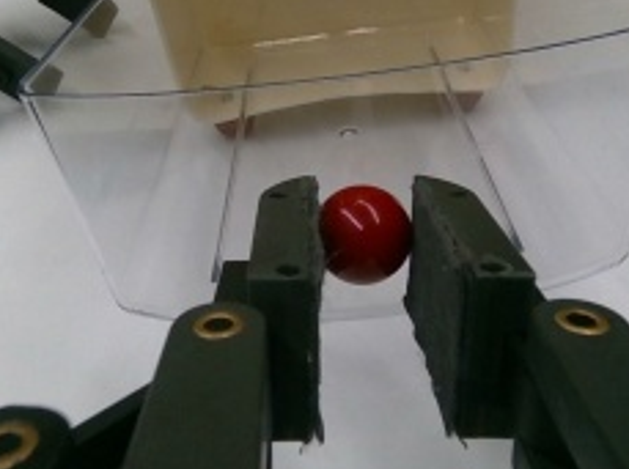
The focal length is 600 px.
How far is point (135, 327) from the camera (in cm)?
18.1
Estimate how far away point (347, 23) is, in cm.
29.9
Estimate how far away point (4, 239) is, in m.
0.219
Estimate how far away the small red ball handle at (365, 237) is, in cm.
10.4
